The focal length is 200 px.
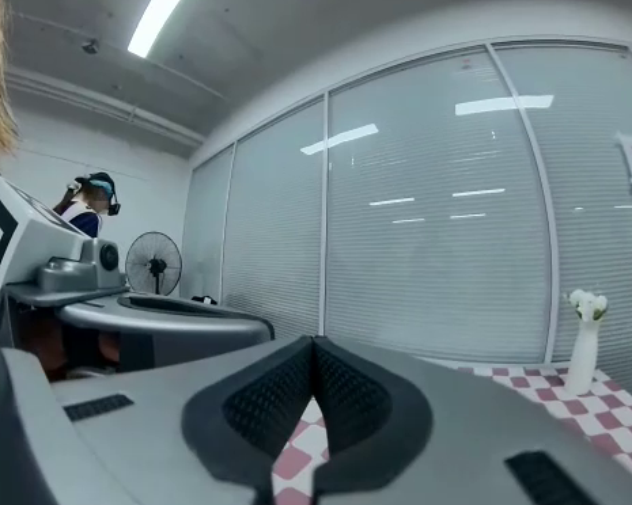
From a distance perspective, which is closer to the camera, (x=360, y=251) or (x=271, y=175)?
(x=360, y=251)

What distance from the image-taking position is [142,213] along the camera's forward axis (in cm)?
209.9

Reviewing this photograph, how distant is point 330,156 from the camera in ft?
3.820

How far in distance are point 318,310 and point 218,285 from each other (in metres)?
1.116

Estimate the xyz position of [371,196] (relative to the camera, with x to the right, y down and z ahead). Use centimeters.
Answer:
(28.7, -28.8, 100.5)

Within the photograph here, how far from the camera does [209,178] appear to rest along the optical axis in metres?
2.086

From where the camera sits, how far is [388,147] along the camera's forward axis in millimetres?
961

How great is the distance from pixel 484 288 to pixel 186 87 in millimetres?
3461

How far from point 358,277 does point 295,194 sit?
2.218 ft

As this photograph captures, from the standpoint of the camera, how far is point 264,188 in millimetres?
1499

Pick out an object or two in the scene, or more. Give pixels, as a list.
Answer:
- checked cloth [298, 464]

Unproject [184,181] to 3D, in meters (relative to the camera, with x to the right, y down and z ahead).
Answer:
(-1.866, -0.983, 2.502)

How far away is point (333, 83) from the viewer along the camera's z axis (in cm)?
118.9

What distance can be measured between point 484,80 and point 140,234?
3419 millimetres

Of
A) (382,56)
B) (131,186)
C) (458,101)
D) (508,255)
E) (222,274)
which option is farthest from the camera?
(131,186)

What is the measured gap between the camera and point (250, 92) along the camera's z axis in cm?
180.2

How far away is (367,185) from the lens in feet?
3.352

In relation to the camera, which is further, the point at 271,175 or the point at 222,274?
the point at 222,274
